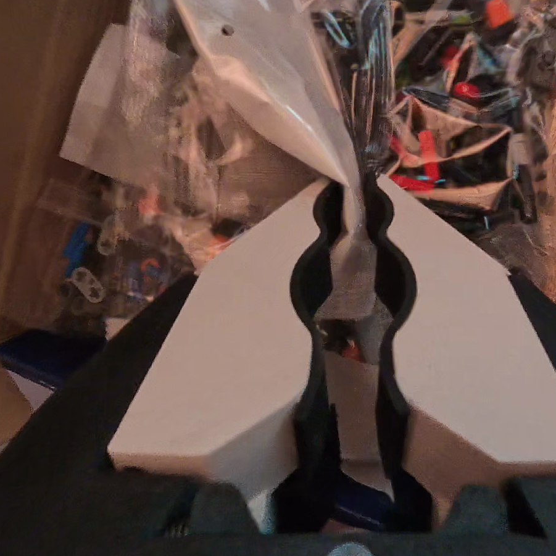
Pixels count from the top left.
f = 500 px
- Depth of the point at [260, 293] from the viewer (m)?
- 0.093 metres.
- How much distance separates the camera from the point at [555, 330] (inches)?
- 3.0 inches.
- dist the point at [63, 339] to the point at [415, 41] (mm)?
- 183 millimetres.
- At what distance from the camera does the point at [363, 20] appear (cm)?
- 13.8 centimetres.
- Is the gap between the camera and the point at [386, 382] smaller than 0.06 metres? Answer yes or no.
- No.
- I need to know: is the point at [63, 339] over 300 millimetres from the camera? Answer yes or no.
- No.
